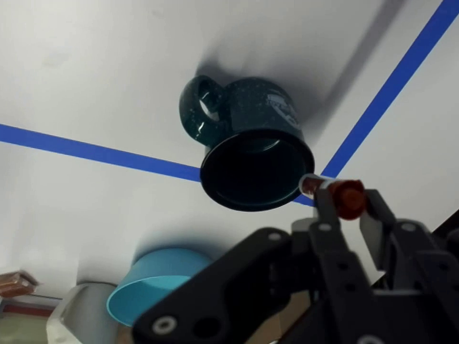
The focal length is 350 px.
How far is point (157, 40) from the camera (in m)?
0.313
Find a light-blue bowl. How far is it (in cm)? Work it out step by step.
Pixel: (165, 268)
Opposite edges: (109, 313), (189, 249)
Size in the image = √((189 - 109)² + (313 - 249)²) = 102 px
Real size ≈ 14.5 cm
Depth = focal length × real size / size in the image = 350 × 14.5 / 102 = 49.8 cm
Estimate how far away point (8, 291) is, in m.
0.528
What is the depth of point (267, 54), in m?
0.335
